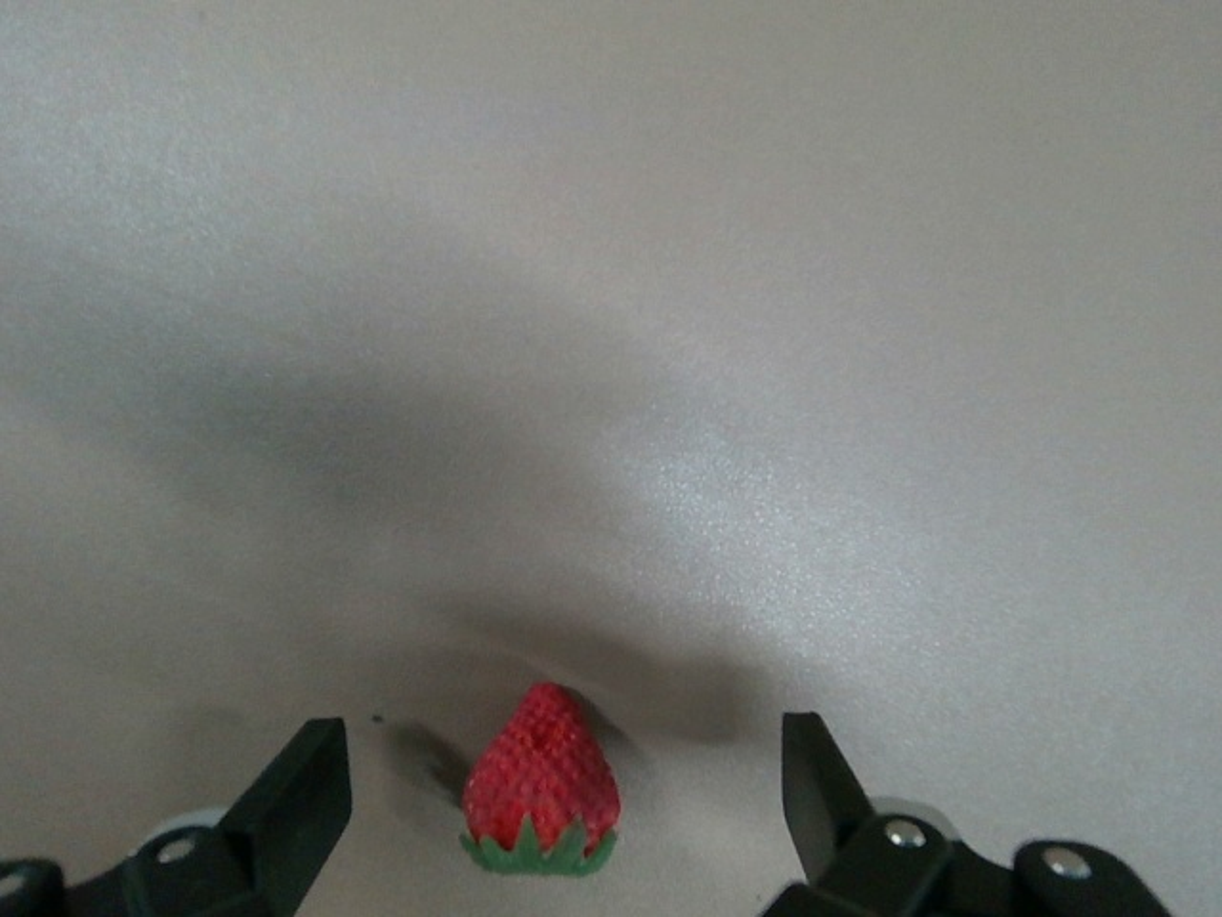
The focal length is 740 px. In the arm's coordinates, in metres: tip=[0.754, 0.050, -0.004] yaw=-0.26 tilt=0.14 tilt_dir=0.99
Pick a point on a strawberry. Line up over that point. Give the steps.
Strawberry: pixel (541, 797)
Spot straight below the gripper: (567, 730)
Error right in the picture: about -0.005 m
Error up in the picture: about -0.004 m
Picture right, in the arm's axes = (cos(yaw), sin(yaw)) = (cos(-0.26), sin(-0.26)) = (0.966, -0.257)
Picture up, in the arm's axes = (-sin(yaw), cos(yaw)) = (0.257, 0.966)
Move = error right * picture right + error up * picture up = -0.005 * (0.966, -0.257) + (-0.004) * (0.257, 0.966) = (-0.006, -0.003) m
New position = tip + move = (0.754, 0.050) + (-0.006, -0.003) = (0.748, 0.047) m
Length of the move = sqrt((-0.006)^2 + (-0.003)^2) = 0.007 m
Lined up already (within 0.02 m)? 0.007 < 0.02, so yes
